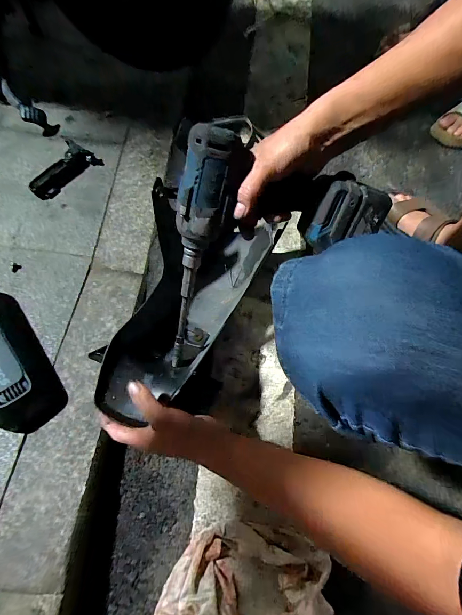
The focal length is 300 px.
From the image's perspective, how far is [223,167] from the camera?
1.045 feet

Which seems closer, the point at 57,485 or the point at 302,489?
the point at 302,489

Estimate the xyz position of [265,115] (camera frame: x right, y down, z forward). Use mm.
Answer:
(85, -473, 739)

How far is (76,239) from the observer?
625 millimetres

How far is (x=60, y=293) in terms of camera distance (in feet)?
1.899

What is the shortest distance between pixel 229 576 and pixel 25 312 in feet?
1.835

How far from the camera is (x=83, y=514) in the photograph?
44.7 centimetres

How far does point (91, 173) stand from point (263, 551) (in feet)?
2.583

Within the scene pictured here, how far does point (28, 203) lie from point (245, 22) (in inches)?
28.68

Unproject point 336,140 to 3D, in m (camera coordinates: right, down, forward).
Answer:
(0.113, -0.179, 0.321)

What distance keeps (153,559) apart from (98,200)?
670 mm

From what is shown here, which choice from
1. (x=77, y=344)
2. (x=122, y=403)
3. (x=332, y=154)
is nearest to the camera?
(x=332, y=154)

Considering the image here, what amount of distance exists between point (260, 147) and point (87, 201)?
469 mm

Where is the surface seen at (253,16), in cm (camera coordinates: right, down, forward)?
(6.0, -78.7, 80.9)

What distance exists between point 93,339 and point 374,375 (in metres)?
0.510

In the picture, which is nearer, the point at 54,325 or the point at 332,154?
the point at 332,154

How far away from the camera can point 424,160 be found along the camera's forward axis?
704 mm

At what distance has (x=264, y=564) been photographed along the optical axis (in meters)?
0.446

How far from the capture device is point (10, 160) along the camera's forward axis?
66.5cm

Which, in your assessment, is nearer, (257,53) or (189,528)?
(189,528)

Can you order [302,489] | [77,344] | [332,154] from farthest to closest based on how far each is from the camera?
[77,344], [332,154], [302,489]

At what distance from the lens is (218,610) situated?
17.12 inches

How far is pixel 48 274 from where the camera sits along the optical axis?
0.593 m
